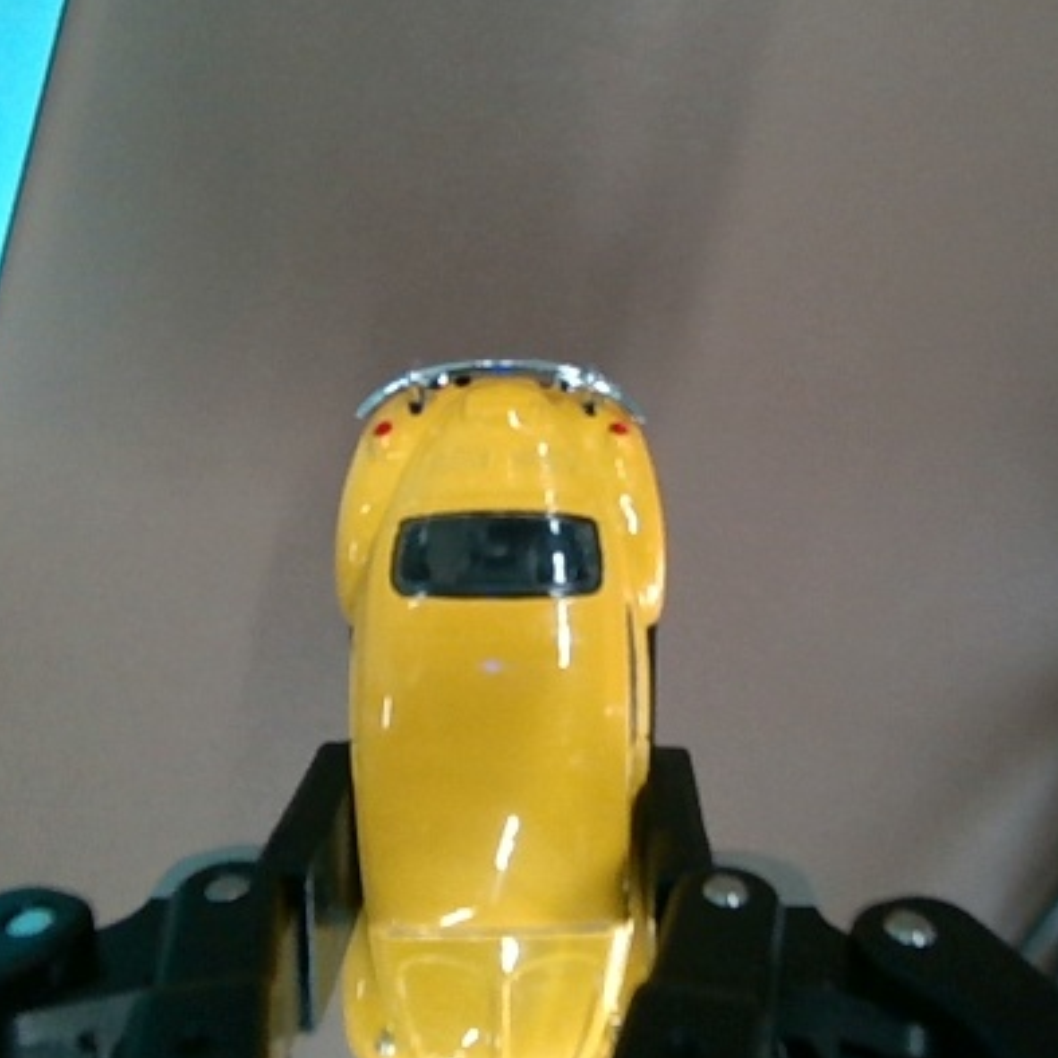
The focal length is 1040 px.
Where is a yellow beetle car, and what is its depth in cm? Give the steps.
Position in the image: (503, 538)
Endpoints: (353, 714), (651, 714)
Apparent span = 651 - 353 = 298 px
True span: about 4.1 cm
Distance = focal length * true span / apparent span = 1040 * 4.1 / 298 = 14.3 cm
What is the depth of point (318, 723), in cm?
23.8
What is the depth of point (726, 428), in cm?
24.3
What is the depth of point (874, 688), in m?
0.26
